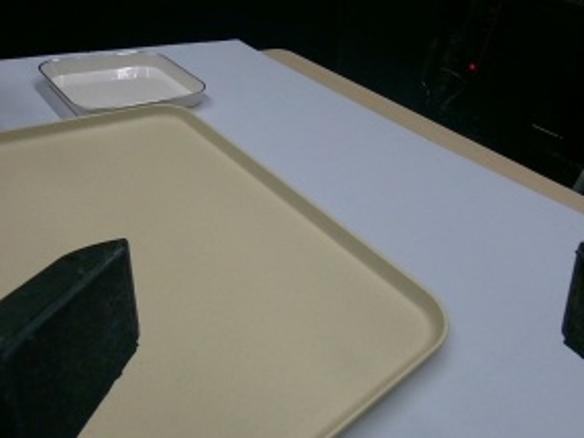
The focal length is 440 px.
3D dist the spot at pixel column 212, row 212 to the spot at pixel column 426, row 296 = 17 cm
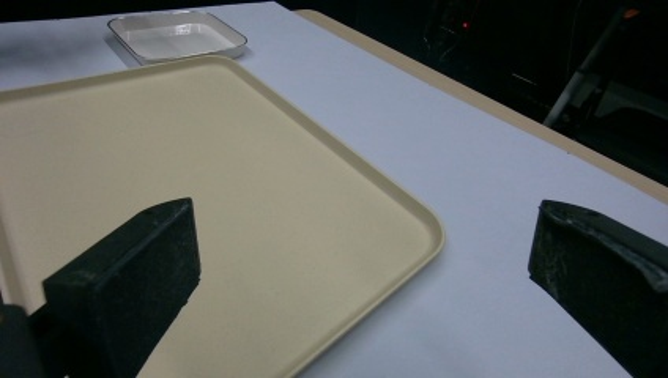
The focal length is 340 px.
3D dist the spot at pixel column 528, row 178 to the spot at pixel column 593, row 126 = 81 cm
